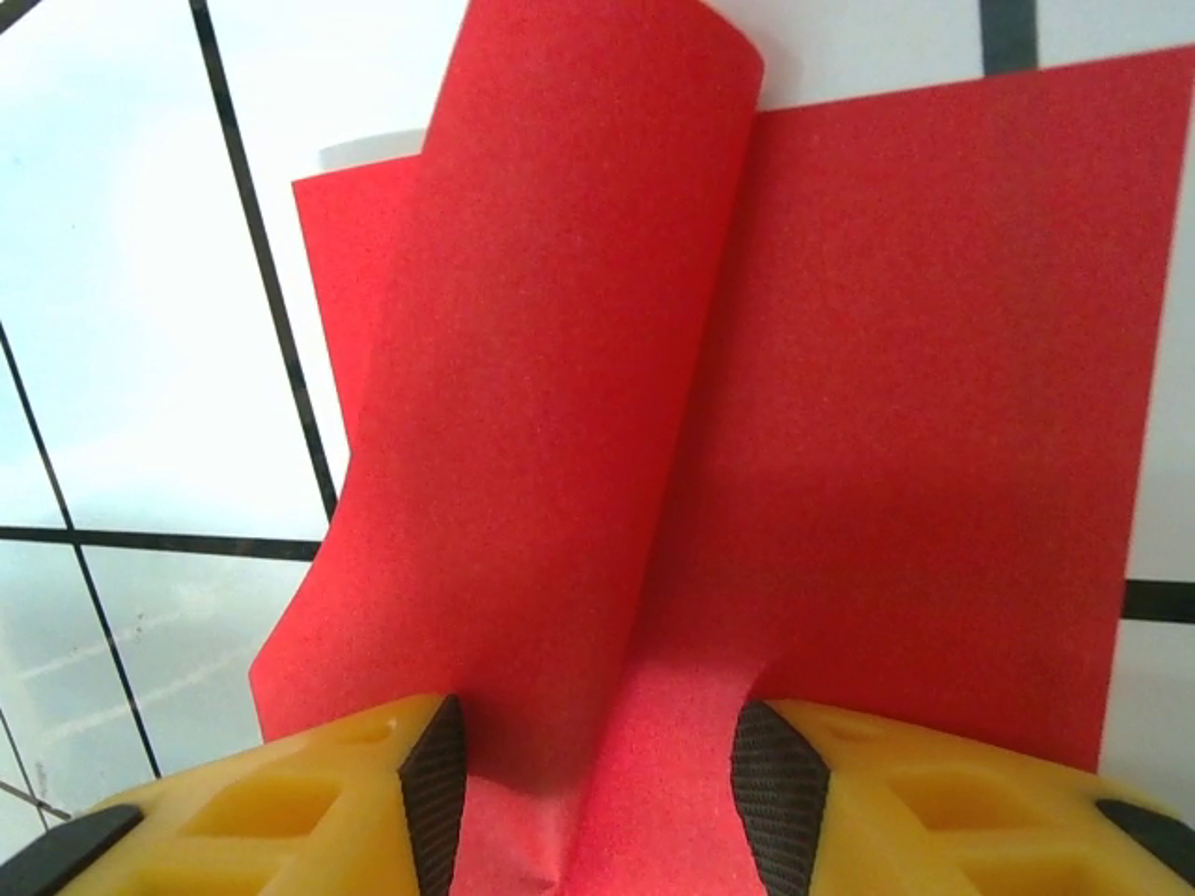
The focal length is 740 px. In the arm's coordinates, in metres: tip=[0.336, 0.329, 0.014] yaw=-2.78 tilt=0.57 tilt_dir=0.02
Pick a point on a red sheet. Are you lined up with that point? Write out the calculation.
Red sheet: at (893, 532)
Where the gripper would land: (617, 723)
Offset right in the image ≈ 0.031 m
Offset up in the image ≈ 0.030 m
Image right, in the arm's axes = (cos(yaw), sin(yaw)) = (cos(-2.78), sin(-2.78)) = (-0.935, -0.354)
Image up, in the arm's axes = (-sin(yaw), cos(yaw)) = (0.354, -0.935)
Move = offset right · image right + offset up · image up = 0.031 · (-0.935, -0.354) + 0.030 · (0.354, -0.935) = (-0.018, -0.039) m
New position = tip + move = (0.336, 0.329) + (-0.018, -0.039) = (0.318, 0.290) m
Distance to move = √((-0.018)² + (-0.039)²) = 0.043 m
Lined up (within 0.02 m)? 0.043 ≥ 0.02, so no
